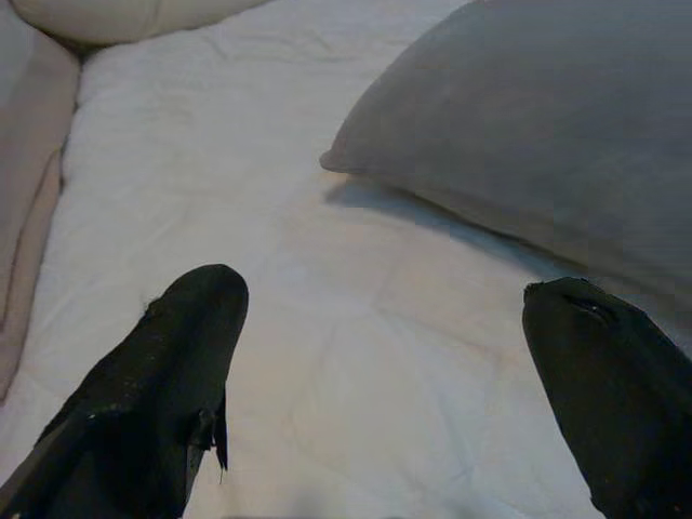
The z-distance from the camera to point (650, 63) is twenty-four centimetres.
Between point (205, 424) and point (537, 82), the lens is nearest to point (205, 424).
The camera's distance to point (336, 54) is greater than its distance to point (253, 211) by twenty-six centimetres.
